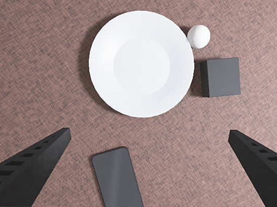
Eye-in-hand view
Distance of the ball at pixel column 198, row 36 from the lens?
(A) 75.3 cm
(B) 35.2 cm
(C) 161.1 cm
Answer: B
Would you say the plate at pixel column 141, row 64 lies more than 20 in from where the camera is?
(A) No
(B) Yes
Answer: A
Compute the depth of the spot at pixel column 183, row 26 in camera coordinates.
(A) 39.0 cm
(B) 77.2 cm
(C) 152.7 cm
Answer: A
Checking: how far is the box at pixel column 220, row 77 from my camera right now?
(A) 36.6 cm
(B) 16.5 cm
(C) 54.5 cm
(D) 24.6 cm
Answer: A
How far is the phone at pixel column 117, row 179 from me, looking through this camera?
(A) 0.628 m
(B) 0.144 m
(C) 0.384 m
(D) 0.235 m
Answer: C
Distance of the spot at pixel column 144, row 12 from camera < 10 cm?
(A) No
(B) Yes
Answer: A
